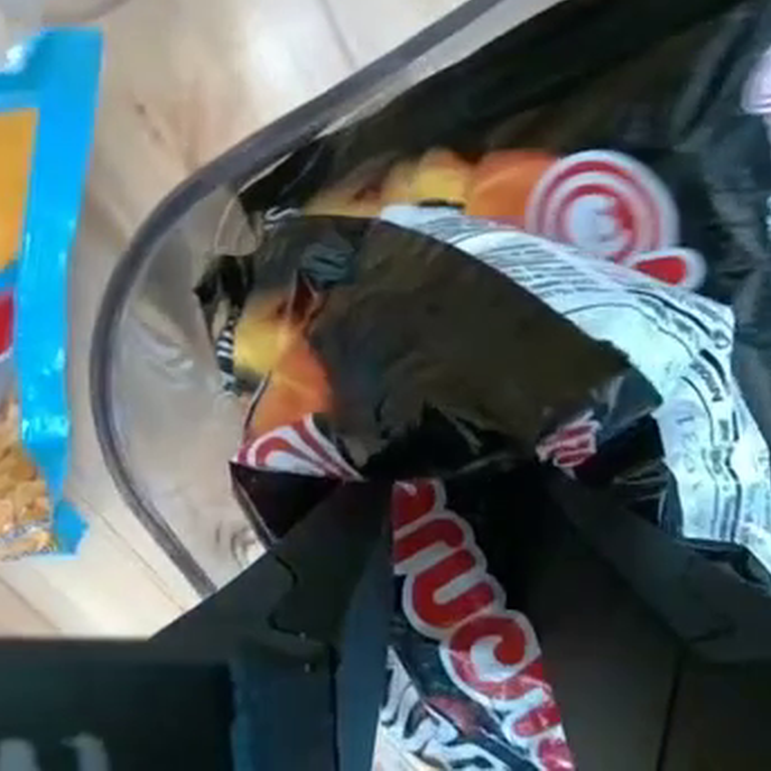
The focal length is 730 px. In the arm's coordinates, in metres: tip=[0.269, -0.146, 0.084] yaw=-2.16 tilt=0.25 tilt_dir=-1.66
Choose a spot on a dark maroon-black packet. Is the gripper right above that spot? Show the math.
Dark maroon-black packet: pixel (451, 348)
Going straight down, the gripper lands at: (462, 498)
Gap right in the picture ~ -0.004 m
Gap up in the picture ~ 0.024 m
Picture right, in the arm's axes = (cos(yaw), sin(yaw)) = (cos(-2.16), sin(-2.16)) = (-0.556, -0.831)
Picture up, in the arm's axes = (-sin(yaw), cos(yaw)) = (0.831, -0.556)
Move = gap right * picture right + gap up * picture up = -0.004 * (-0.556, -0.831) + 0.024 * (0.831, -0.556) = (0.022, -0.010) m
Target = tip + move = (0.269, -0.146) + (0.022, -0.010) = (0.291, -0.156) m
Distance to move = sqrt(0.022**2 + (-0.010)**2) = 0.024 m
Lined up (within 0.02 m)? 0.024 >= 0.02, so no
